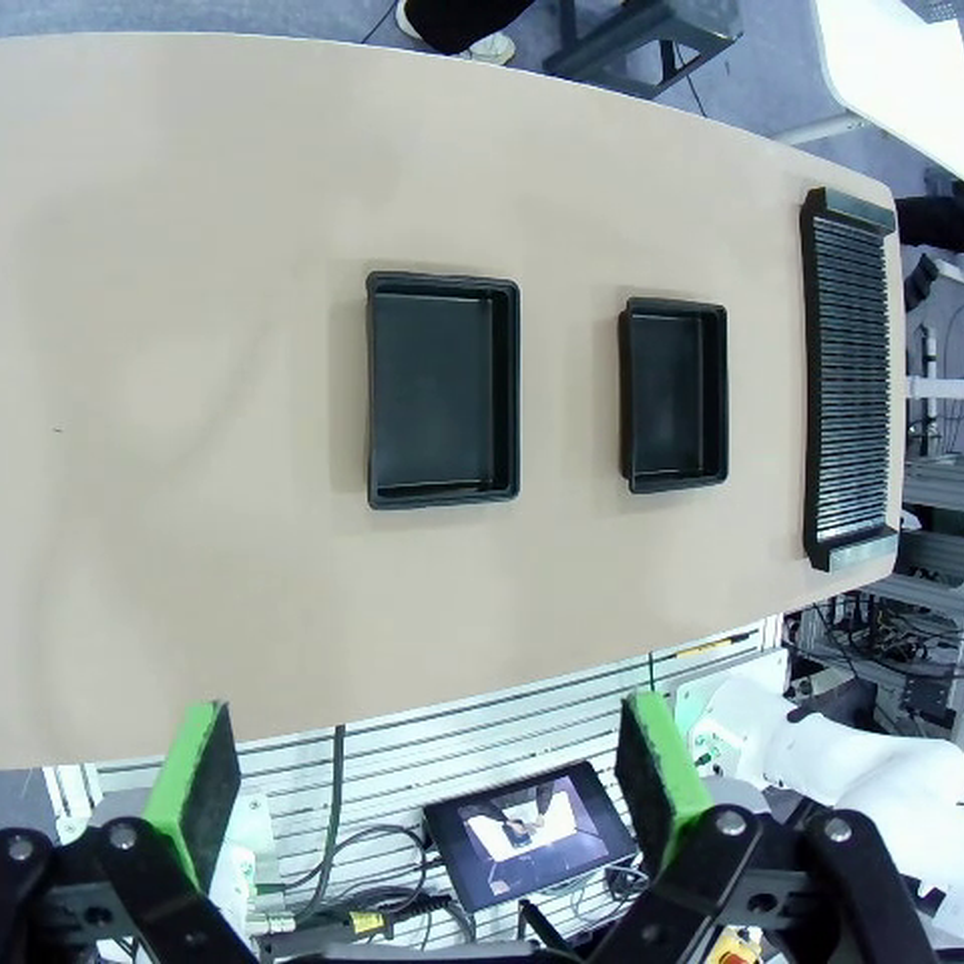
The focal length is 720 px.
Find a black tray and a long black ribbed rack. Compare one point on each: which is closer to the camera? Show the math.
Black tray: pixel (440, 332), depth ≈ 60.8 cm
Long black ribbed rack: pixel (842, 229), depth ≈ 78.2 cm
Comparison: 60.8 < 78.2
Closer to the camera: black tray
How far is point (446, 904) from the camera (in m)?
0.85
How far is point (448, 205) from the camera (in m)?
0.60
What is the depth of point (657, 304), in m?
0.67
